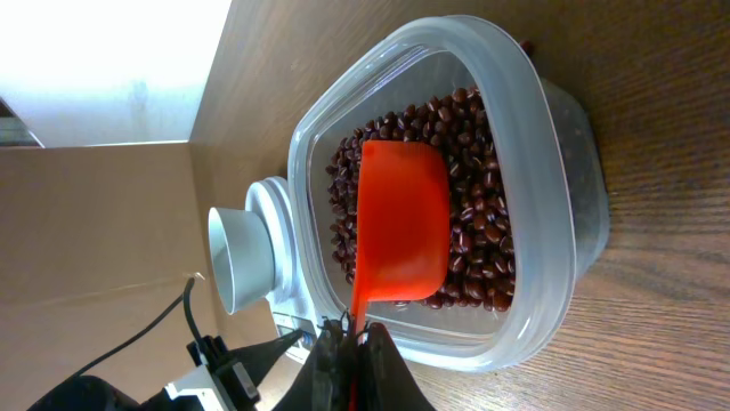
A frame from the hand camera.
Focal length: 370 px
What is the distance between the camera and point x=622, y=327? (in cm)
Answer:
Depth: 14.5 centimetres.
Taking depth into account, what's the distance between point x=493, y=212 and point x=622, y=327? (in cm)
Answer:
Looks like 6.9 centimetres.
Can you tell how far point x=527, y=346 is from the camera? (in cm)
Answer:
That's 9.9 centimetres.
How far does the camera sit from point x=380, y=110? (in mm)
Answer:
Somewhere near 175 millimetres.
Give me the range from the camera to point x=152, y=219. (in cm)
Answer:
109.1 centimetres, roughly.
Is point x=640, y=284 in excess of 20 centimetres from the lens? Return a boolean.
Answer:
false
